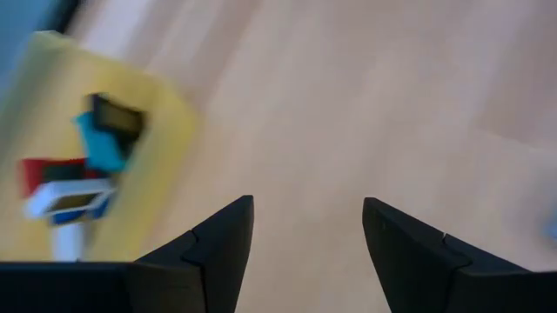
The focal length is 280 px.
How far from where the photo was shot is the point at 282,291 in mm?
257

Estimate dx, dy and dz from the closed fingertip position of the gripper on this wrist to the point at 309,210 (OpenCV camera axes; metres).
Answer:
(0.016, 0.029, 0.152)

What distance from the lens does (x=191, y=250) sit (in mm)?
64

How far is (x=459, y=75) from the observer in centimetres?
24.5

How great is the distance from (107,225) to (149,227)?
6.0cm

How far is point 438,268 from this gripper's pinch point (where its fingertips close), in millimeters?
54

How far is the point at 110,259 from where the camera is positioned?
260 mm

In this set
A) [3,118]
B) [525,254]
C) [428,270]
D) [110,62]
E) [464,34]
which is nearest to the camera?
[428,270]

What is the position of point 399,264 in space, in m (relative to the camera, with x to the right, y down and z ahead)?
(0.033, 0.030, 0.079)

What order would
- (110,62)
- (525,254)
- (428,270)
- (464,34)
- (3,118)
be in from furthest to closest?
(110,62) → (3,118) → (464,34) → (525,254) → (428,270)

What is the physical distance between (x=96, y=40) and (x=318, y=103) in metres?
0.303

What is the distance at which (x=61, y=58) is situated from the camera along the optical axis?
321 millimetres

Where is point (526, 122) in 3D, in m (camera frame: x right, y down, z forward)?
(0.200, -0.031, 0.228)

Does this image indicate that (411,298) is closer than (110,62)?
Yes

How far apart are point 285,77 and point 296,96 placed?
2.3cm

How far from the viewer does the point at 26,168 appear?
248mm

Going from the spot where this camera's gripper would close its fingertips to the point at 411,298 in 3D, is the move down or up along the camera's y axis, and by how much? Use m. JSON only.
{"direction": "down", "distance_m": 0.017}

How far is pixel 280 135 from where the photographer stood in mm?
279

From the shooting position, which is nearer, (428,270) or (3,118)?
(428,270)

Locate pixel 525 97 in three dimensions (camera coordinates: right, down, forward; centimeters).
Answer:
(20.2, -5.1, 23.0)

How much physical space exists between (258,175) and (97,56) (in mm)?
254

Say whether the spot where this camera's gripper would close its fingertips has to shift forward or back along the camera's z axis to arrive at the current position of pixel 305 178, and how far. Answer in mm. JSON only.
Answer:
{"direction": "forward", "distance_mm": 157}

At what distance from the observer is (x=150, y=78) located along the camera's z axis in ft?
1.078

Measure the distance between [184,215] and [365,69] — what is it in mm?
232

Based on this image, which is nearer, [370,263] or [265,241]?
[370,263]

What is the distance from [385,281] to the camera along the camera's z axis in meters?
0.088

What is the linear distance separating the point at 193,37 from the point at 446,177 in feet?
0.979
